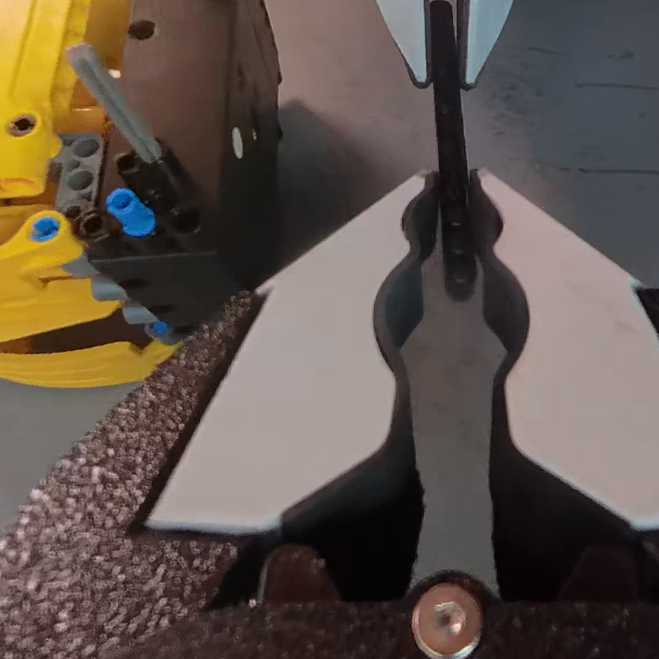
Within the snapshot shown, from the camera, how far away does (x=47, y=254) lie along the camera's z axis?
0.127 m

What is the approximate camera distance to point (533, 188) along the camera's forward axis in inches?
7.30

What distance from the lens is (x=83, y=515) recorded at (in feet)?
0.247

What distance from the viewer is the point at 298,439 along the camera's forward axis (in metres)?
0.078

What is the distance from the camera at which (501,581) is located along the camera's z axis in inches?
6.03

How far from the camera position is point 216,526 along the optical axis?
7.2 centimetres

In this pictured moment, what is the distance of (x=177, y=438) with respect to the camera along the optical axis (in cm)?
8.1
